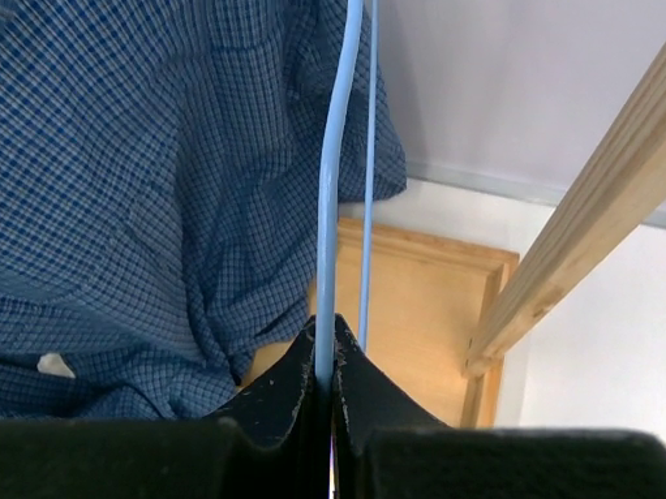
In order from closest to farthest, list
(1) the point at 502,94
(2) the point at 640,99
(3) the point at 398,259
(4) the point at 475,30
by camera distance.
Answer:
(2) the point at 640,99 → (4) the point at 475,30 → (1) the point at 502,94 → (3) the point at 398,259

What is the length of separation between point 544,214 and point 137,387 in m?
0.53

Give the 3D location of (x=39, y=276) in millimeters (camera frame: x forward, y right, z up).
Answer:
(320, -185, -17)

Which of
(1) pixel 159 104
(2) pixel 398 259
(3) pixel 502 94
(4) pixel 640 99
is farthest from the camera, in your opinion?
(2) pixel 398 259

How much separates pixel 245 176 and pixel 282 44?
0.580 feet

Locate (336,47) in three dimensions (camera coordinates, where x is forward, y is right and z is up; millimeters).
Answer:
(415, 3, 164)

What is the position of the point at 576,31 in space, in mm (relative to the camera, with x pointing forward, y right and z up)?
(457, 220, 197)

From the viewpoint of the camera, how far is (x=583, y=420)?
54.3 centimetres

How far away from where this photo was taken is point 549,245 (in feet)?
0.96

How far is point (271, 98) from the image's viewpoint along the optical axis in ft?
1.44

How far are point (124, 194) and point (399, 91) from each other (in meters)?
0.35

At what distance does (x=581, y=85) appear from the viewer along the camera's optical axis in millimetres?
508

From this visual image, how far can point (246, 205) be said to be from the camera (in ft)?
1.84

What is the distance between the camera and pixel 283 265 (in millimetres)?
579

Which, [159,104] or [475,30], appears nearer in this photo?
[159,104]

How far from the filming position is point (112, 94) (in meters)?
0.30

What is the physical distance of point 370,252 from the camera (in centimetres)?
63.5

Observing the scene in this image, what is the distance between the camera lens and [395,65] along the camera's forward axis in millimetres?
550

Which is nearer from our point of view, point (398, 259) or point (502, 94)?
point (502, 94)

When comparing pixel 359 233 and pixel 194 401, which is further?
pixel 359 233

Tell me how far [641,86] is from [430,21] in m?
0.33

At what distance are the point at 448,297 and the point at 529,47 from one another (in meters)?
0.28

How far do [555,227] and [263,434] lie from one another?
0.26 metres
